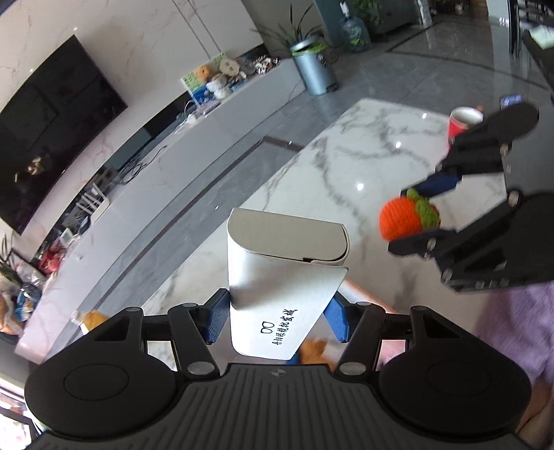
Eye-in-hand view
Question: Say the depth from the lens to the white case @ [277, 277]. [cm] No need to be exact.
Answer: 11 cm

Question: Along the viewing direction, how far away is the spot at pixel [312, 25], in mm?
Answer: 1655 mm

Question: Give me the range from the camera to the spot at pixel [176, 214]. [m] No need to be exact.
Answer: 1.54 m

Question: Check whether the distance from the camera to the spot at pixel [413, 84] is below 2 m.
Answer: yep

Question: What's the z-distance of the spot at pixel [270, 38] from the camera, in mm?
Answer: 1657 mm

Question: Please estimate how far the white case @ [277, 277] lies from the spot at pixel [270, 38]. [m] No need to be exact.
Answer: 2.21 m

